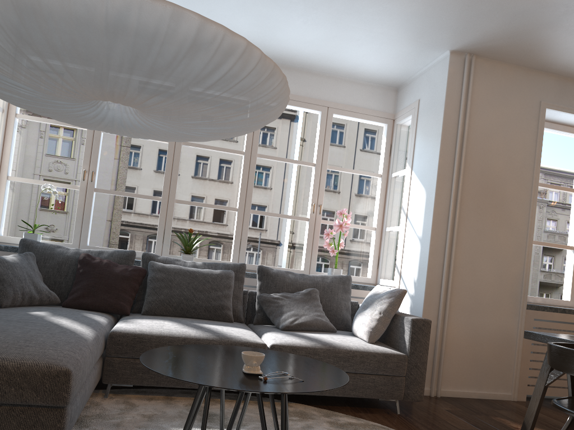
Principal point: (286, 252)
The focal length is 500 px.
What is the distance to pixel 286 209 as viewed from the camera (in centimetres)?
5781

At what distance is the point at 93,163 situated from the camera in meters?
4.29

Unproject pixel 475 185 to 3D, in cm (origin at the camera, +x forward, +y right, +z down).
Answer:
(407, 155, -55)

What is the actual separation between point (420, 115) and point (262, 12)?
1.64 metres

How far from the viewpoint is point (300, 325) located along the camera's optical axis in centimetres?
357

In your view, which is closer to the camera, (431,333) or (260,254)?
(431,333)

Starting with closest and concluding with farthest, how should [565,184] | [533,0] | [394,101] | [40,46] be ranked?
1. [40,46]
2. [533,0]
3. [394,101]
4. [565,184]

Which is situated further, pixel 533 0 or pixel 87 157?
pixel 87 157

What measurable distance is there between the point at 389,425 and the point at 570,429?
97 cm

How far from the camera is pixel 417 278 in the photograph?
4100 mm

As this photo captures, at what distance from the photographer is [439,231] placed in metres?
4.00

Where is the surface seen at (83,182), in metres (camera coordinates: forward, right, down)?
(4.27, -1.75, -0.60)

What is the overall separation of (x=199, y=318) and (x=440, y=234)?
2012 millimetres

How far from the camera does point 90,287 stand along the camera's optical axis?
3.46 meters

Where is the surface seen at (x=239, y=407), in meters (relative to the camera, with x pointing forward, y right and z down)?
(1.85, -0.18, 0.58)

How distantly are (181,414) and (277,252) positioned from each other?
54852mm

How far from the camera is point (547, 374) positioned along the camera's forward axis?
9.16 feet

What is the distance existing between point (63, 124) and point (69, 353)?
110 inches

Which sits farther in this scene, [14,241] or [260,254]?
[260,254]

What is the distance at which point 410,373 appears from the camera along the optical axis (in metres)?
3.31

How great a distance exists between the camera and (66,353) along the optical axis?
2.10 meters

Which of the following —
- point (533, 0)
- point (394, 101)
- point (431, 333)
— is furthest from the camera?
point (394, 101)

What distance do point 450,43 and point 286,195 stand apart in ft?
178
